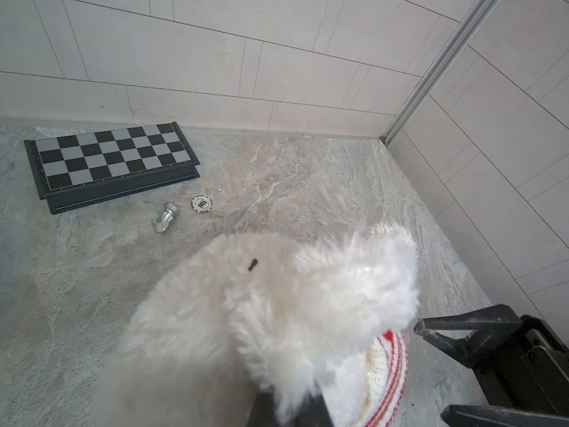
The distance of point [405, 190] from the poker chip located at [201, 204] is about 59.8 centimeters.
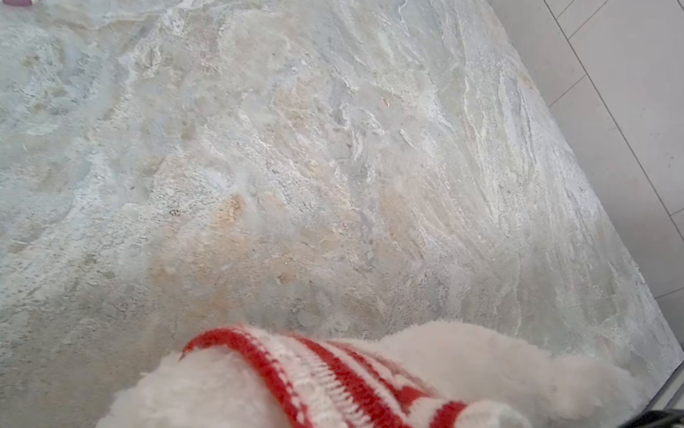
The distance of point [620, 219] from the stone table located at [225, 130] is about 61.9 centimeters.
